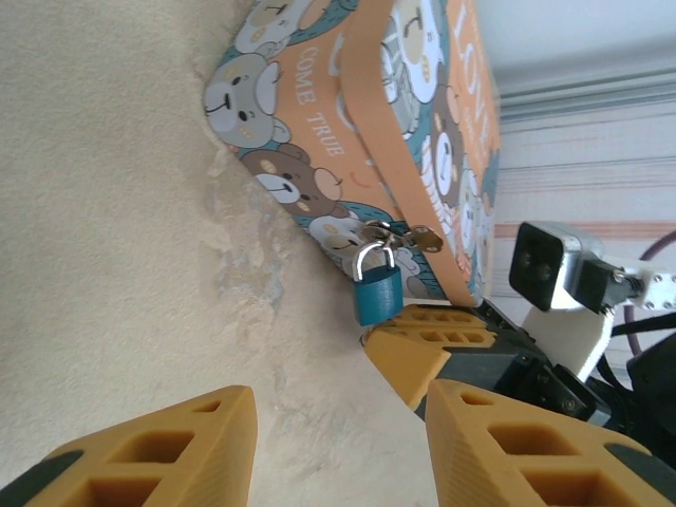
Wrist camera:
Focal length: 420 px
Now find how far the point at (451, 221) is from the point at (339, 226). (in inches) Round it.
Roughly 2 in.
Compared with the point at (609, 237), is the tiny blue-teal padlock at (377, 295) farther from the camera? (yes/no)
no
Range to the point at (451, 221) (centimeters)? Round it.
19 cm from the camera.
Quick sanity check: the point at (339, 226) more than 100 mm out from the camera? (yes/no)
yes
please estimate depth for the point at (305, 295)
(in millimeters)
Close to 213 mm.
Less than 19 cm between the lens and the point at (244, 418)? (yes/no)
yes
